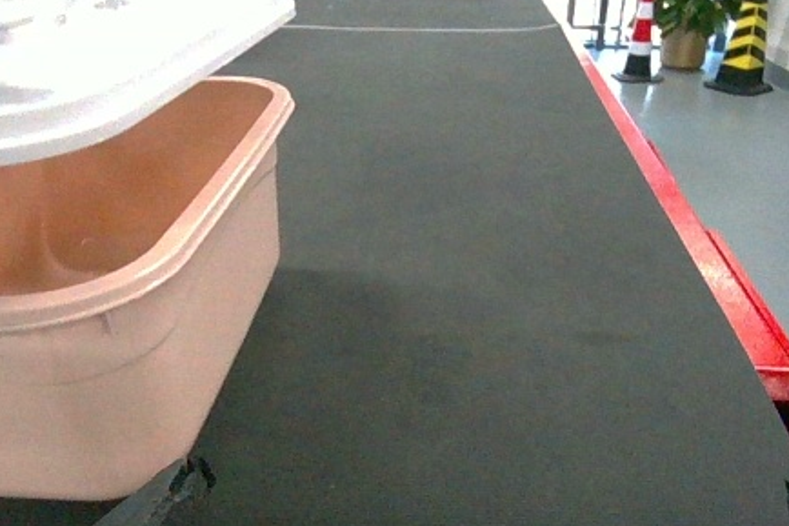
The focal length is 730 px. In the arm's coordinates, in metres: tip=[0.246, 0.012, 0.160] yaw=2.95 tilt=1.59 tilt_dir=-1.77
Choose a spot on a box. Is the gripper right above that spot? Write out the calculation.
Box: pixel (44, 315)
Spot straight below the gripper: below the image
Error right in the image ≈ -0.161 m
Error up in the image ≈ 0.166 m
Image right, in the arm's axes = (cos(yaw), sin(yaw)) = (cos(2.95), sin(2.95)) = (-0.982, 0.190)
Image up, in the arm's axes = (-sin(yaw), cos(yaw)) = (-0.190, -0.982)
Move = error right * image right + error up * image up = -0.161 * (-0.982, 0.190) + 0.166 * (-0.190, -0.982) = (0.127, -0.194) m
New position = tip + move = (0.246, 0.012) + (0.127, -0.194) = (0.373, -0.182) m
Length of the move = sqrt(0.127^2 + (-0.194)^2) = 0.232 m
Lined up (within 0.02 m)? 0.232 >= 0.02, so no
